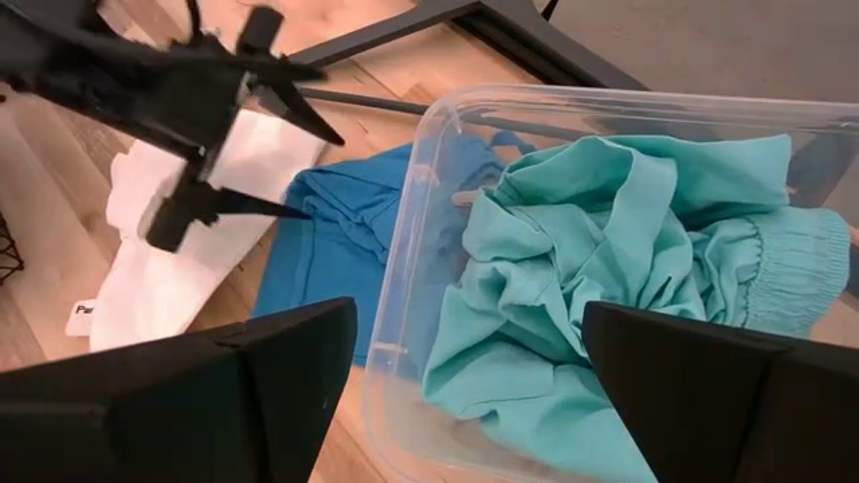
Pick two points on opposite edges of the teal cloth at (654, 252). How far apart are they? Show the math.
Actual span ≈ 19.1 cm
Edge pixels: (480, 419), (779, 135)
Span in the image = √((779 − 480)² + (419 − 135)²) = 412 px
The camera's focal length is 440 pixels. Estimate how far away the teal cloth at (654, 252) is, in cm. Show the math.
Distance from the camera = focal length × actual span / span in the image = 440 × 19.1 / 412 = 20.4 cm
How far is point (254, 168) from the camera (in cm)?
40.1
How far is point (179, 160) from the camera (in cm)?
39.7
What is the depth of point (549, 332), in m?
0.221
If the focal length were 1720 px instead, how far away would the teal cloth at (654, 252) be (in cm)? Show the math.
Distance from the camera = focal length × actual span / span in the image = 1720 × 19.1 / 412 = 79.7 cm
